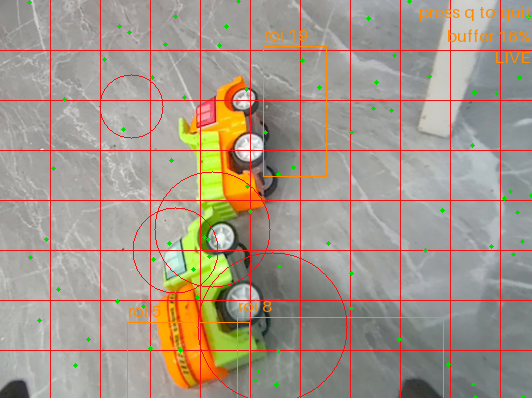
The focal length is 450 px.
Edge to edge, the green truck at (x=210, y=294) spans 3 centimeters.
